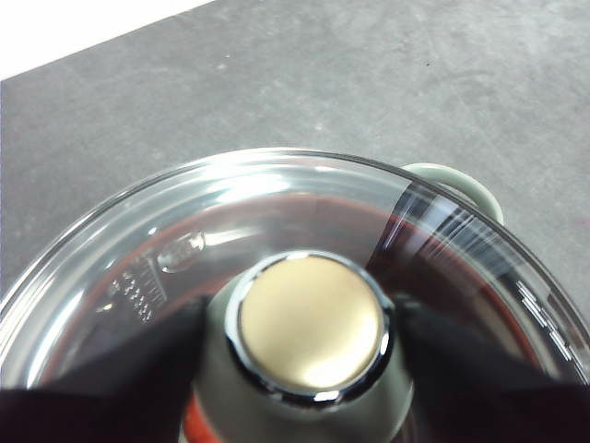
Question: What's the camera-distance offset of the point at <141, 109> beyond the point at <418, 391>? Use millimeters. Answer in JSON.
Answer: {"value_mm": 345}

Question: So how far is the point at <141, 109> from the point at <309, 162>? Use millimeters. Answer in JSON.
Answer: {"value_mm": 302}

Question: From where the camera is, is the point at <265, 191> the more distant one compared to the point at <380, 62>? Answer in JSON.
Answer: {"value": false}

Question: Range to the point at <382, 223>? Use millimeters. Answer in JSON.
Answer: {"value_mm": 221}

Question: Let me know the depth of the point at <309, 162>. Use millimeters. Answer in JSON.
Answer: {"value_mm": 233}

Question: The point at <508, 299> closer than 470 millimetres to the lens? Answer in JSON.
Answer: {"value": true}

Question: The point at <418, 391> and the point at <265, 191>: distance? Use millimeters. Answer in JSON.
Answer: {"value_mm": 138}

